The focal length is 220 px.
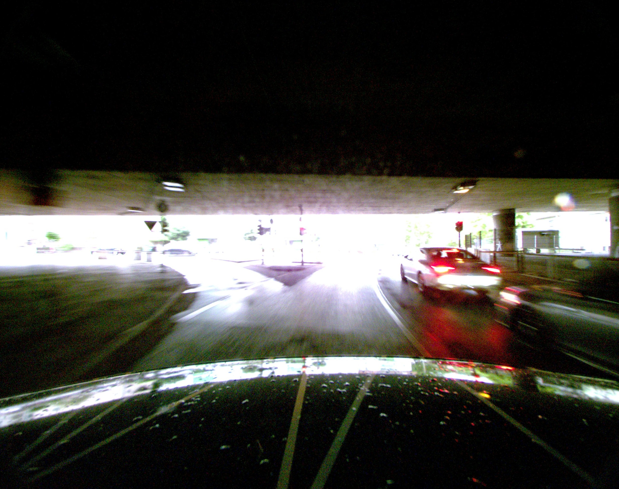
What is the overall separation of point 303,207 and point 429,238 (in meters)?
56.8

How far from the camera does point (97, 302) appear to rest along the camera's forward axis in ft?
19.8

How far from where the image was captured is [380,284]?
28.6ft

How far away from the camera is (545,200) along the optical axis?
16.3 meters

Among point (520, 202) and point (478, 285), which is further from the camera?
point (520, 202)

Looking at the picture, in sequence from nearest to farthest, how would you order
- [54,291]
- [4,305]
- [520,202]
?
[4,305] → [54,291] → [520,202]

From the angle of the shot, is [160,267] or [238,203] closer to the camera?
[238,203]

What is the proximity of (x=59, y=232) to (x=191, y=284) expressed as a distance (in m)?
42.4

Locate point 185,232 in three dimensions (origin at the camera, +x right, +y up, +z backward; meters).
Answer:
(-21.80, 2.42, -37.91)

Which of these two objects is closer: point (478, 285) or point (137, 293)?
point (478, 285)

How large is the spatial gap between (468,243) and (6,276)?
30.1 m

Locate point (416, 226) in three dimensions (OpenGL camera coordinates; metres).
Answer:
(32.01, 6.02, -65.54)

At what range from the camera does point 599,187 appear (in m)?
12.7

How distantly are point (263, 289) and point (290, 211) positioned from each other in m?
9.98

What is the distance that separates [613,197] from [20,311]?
27.1 metres

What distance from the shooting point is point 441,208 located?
18.5 meters

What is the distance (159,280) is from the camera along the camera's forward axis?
33.4 ft

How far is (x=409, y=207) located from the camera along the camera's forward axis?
17393 mm

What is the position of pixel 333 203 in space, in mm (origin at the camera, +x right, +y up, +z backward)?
(1601, 2970, -14953)

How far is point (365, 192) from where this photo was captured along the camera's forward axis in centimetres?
1208

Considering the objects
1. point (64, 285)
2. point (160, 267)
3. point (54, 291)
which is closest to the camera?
point (54, 291)

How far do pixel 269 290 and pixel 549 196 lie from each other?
19901 millimetres

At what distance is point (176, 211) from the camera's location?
1626 centimetres
